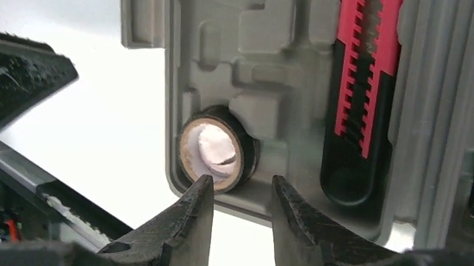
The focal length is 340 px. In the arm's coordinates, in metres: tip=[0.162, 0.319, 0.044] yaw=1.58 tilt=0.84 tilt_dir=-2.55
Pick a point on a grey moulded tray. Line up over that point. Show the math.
Grey moulded tray: at (247, 14)
Where the gripper would land: (272, 165)
Error right in the image ~ -0.009 m
Error up in the image ~ 0.073 m
Image right, in the arm's axes = (cos(yaw), sin(yaw)) = (cos(1.58), sin(1.58)) = (-0.009, 1.000)
Image up, in the arm's axes = (-sin(yaw), cos(yaw)) = (-1.000, -0.009)
Move = error right * image right + error up * image up = -0.009 * (-0.009, 1.000) + 0.073 * (-1.000, -0.009) = (-0.073, -0.010) m
Target = tip + move = (0.162, 0.319) + (-0.073, -0.010) = (0.089, 0.309) m
Length of the move = sqrt((-0.073)**2 + (-0.010)**2) = 0.074 m
Lined up before moving (within 0.02 m)? 0.074 >= 0.02, so no
